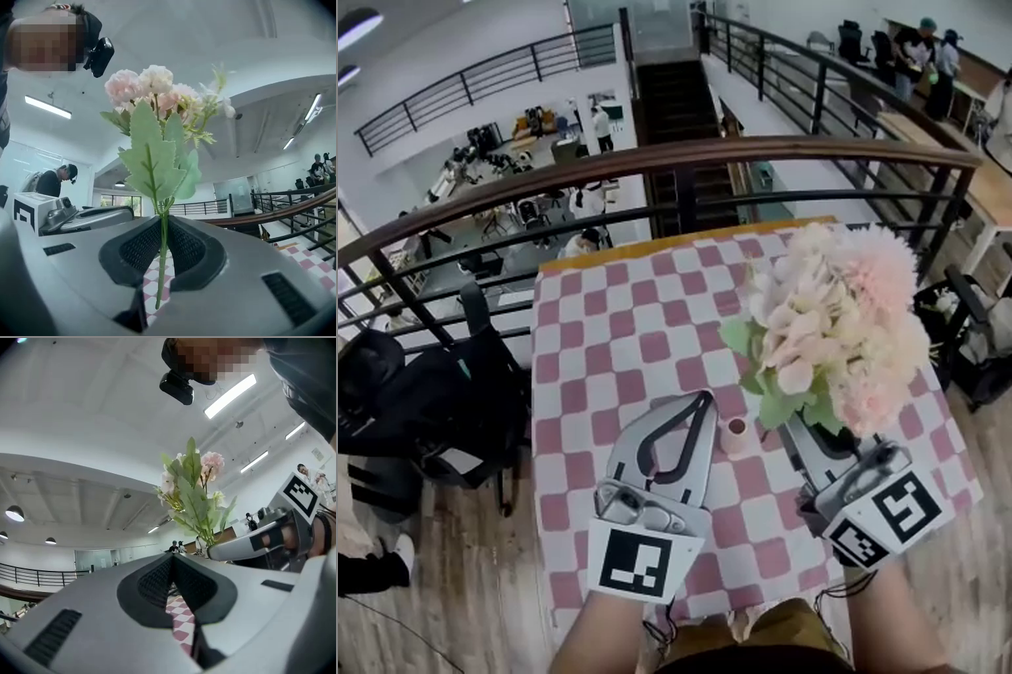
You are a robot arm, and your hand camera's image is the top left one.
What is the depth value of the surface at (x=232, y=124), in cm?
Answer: 322.7 centimetres.
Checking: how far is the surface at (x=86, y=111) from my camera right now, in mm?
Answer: 2457 millimetres.
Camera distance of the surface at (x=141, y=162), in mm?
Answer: 91 millimetres.
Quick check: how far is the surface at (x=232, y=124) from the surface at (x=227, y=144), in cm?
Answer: 139.3 centimetres.
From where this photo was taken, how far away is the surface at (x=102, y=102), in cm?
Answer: 236.1 centimetres.
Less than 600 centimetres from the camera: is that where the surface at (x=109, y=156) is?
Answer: Yes.
